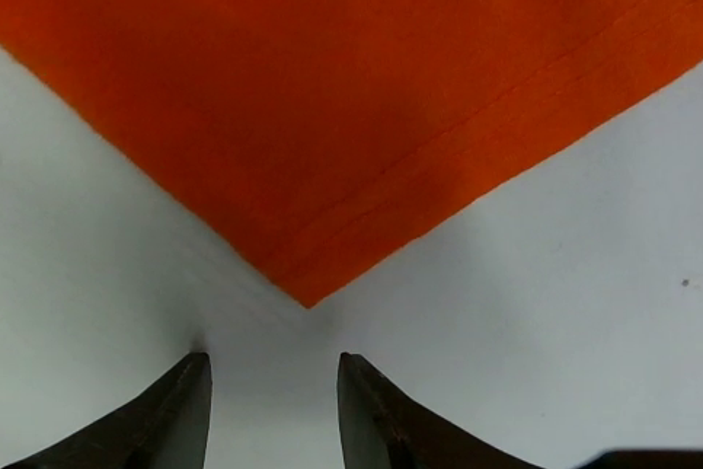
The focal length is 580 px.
Operator: Sideways, where's the orange cloth at (326, 92) compared to the fingertips?
Robot: Right by 1.0 centimeters.
Operator: depth of the orange cloth at (326, 92)
Robot: Approx. 10.4 centimeters.
